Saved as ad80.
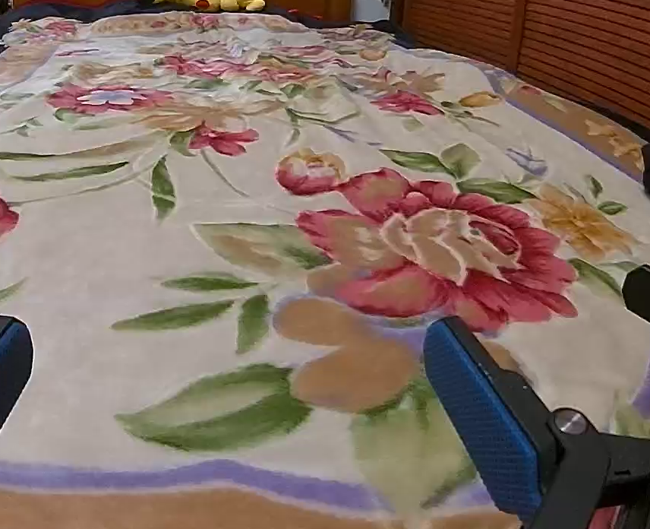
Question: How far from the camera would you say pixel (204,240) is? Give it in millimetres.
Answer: 369 mm

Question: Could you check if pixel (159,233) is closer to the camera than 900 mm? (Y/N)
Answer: Y

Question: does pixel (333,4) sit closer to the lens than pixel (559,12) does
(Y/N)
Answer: N

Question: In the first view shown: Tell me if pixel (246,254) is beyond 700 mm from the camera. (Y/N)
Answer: N

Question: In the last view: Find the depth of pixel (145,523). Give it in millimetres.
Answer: 168 mm

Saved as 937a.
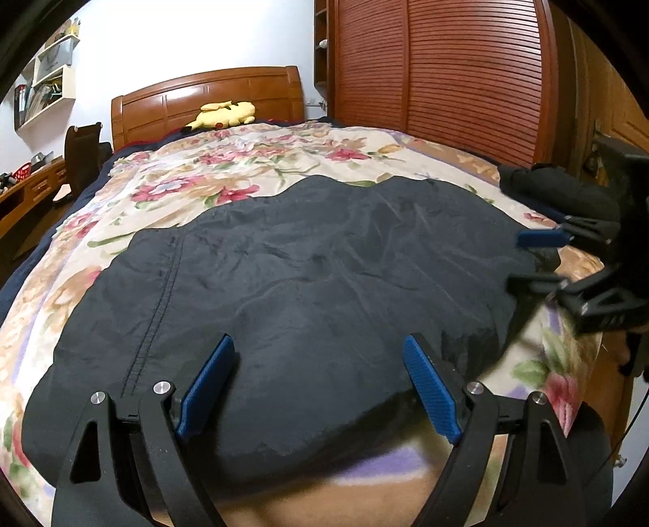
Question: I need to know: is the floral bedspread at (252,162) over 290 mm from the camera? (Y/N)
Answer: Y

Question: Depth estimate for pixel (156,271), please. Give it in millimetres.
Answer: 190 mm

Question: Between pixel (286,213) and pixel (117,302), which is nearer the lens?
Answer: pixel (117,302)

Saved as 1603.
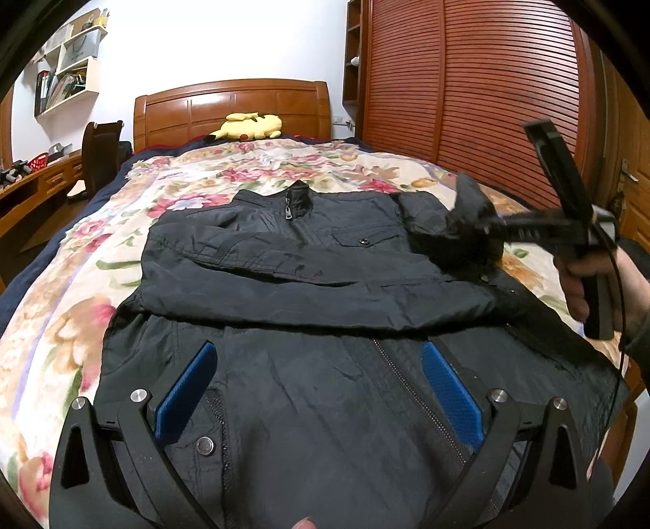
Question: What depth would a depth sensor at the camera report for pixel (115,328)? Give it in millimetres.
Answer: 197 mm

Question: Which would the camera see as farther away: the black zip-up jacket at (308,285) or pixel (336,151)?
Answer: pixel (336,151)

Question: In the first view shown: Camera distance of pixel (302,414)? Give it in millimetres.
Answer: 241 mm

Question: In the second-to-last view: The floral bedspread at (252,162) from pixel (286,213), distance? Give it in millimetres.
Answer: 503 mm

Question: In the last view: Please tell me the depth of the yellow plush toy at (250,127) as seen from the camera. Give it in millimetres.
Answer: 1319 mm

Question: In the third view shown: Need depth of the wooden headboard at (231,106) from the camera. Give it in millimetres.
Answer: 1357 mm

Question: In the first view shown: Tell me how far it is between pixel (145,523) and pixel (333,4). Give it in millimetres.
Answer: 2063 mm

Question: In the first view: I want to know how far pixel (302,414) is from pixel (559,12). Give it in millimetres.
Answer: 1146 mm

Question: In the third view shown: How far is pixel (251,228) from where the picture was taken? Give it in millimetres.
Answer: 410 mm

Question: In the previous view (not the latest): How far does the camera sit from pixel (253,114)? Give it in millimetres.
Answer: 1360 mm

